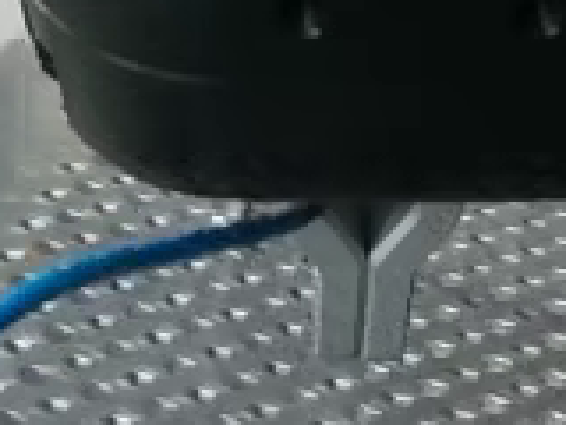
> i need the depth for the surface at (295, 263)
roughly 390 mm
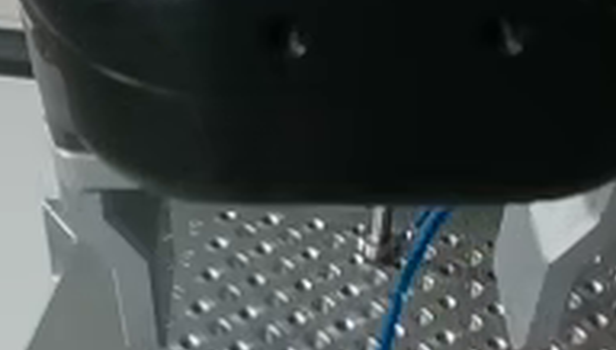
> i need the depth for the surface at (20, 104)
roughly 1759 mm
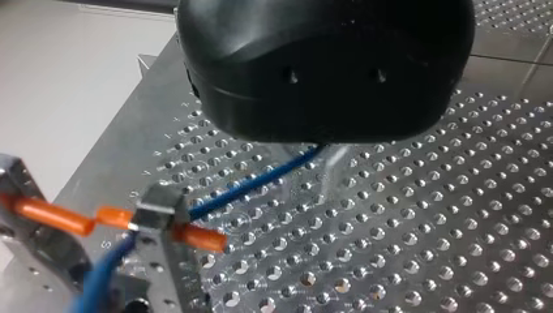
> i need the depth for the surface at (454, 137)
roughly 320 mm
